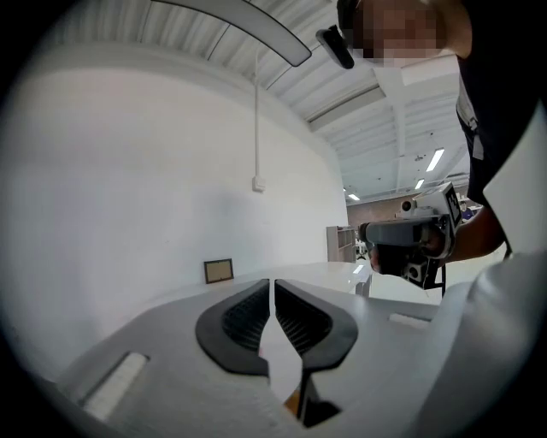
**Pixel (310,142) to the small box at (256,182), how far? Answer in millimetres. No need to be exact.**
1425 millimetres

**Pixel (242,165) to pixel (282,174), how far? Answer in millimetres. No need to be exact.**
415 millimetres

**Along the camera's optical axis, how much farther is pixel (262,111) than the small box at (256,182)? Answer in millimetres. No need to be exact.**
260 millimetres

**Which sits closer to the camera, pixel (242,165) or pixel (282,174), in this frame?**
pixel (242,165)

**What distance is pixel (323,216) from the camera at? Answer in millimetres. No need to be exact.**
1573 millimetres

